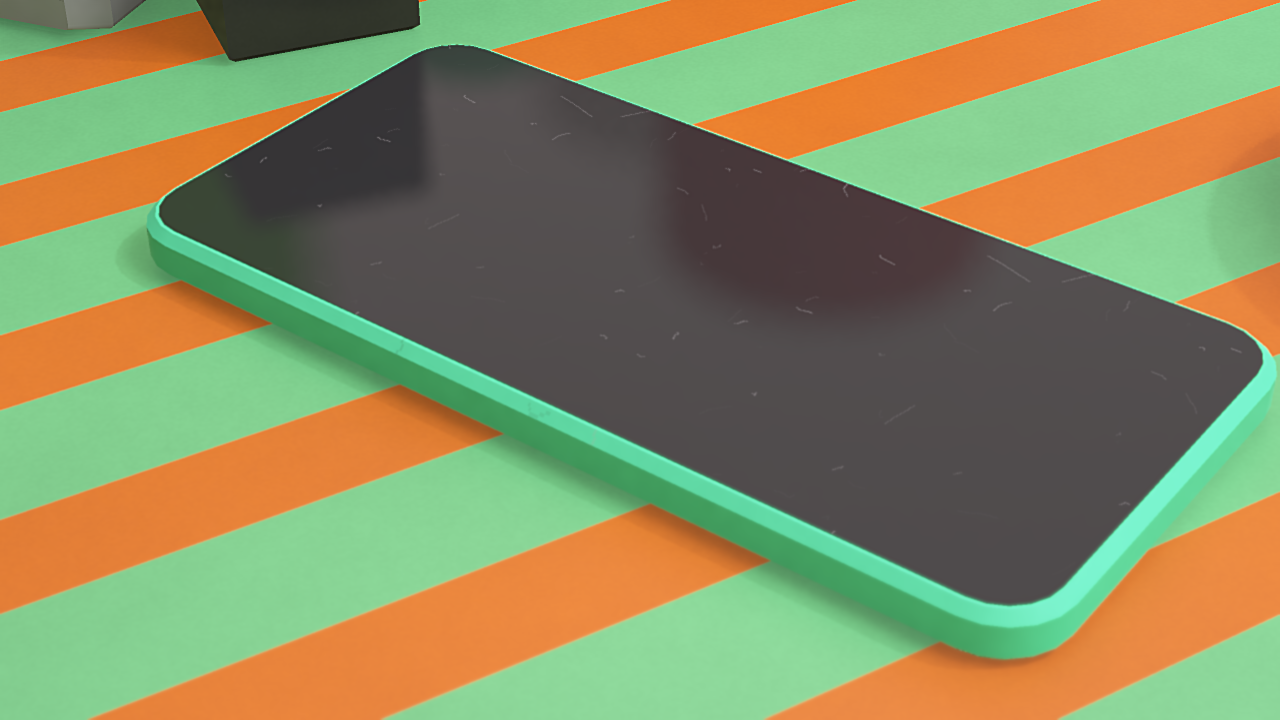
the phone at (735, 338) or the point at (775, 33) in front = The phone at (735, 338)
foreground pick, the point at (785, 169) vs the point at (1067, 626) = The point at (1067, 626)
the point at (447, 267) distance to camera = 33cm
true distance the point at (447, 267) to the phone at (735, 338) = 4cm
